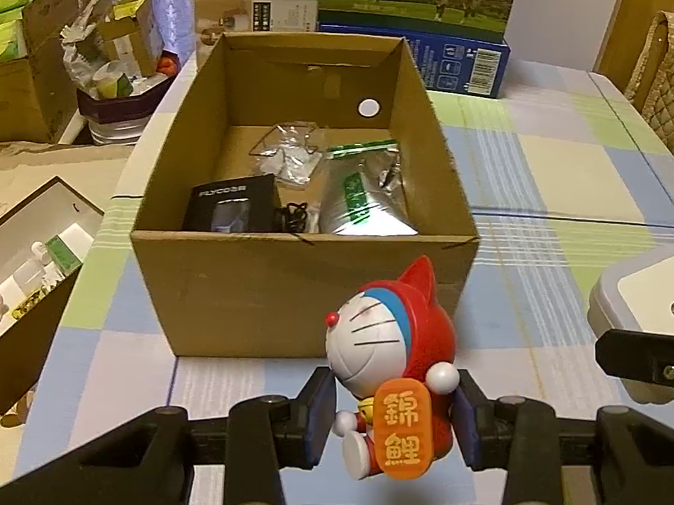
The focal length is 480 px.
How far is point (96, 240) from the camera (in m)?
0.400
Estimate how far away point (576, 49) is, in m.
0.922
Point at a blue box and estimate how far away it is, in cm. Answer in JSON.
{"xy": [455, 65], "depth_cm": 64.5}
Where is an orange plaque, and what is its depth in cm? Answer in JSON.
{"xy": [401, 407], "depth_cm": 12.8}
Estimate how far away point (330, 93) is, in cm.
52.7
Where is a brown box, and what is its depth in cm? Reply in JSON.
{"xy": [228, 295], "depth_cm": 28.0}
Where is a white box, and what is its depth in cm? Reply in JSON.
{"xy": [232, 2], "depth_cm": 54.8}
